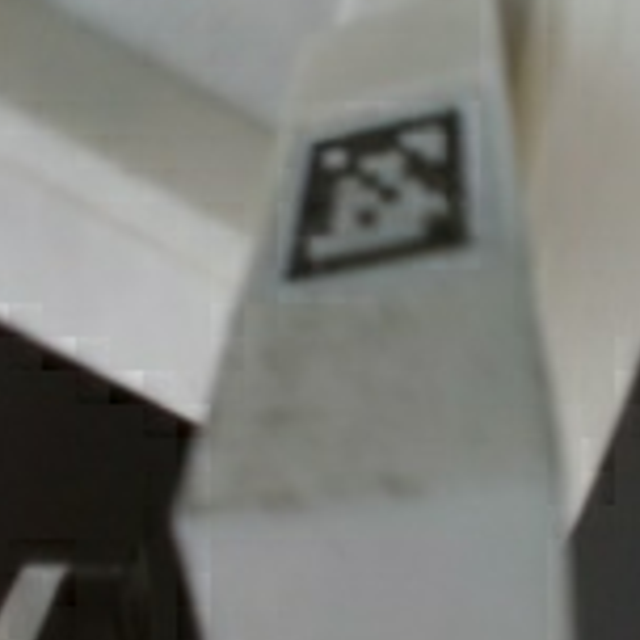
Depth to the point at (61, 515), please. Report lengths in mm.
It's roughly 184 millimetres from the lens.

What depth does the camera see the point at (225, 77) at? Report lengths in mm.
135 millimetres.

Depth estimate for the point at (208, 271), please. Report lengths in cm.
12.1 centimetres.

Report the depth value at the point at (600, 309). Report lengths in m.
Close to 0.111 metres.

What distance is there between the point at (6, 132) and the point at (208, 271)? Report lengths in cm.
Straight line: 3.6 centimetres.

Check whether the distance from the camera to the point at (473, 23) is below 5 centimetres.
nope

